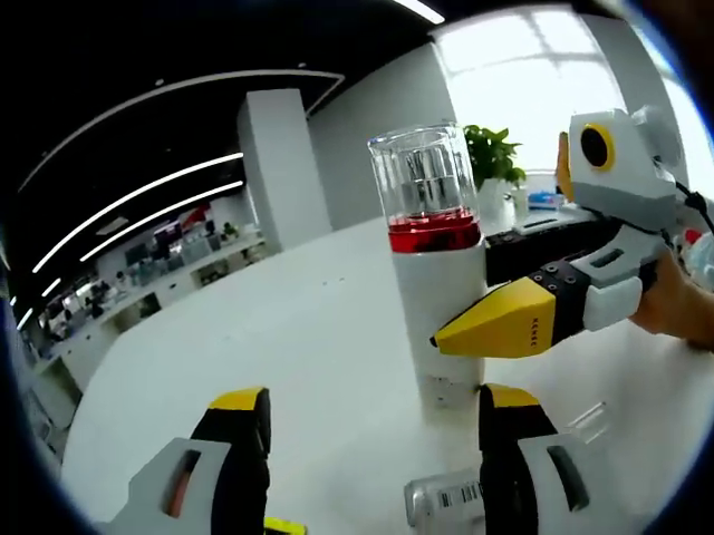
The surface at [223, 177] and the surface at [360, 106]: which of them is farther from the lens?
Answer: surface at [223, 177]
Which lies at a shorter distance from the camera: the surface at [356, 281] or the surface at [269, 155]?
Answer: surface at [356, 281]
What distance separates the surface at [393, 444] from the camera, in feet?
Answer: 0.4
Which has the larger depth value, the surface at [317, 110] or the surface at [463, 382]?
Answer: surface at [317, 110]
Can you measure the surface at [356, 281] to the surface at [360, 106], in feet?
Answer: 9.7
